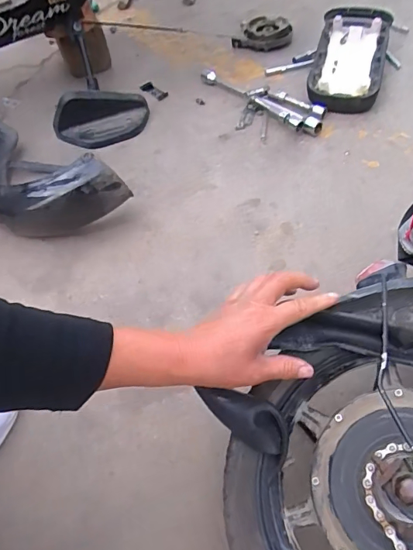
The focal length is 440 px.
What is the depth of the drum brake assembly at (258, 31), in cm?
112.8
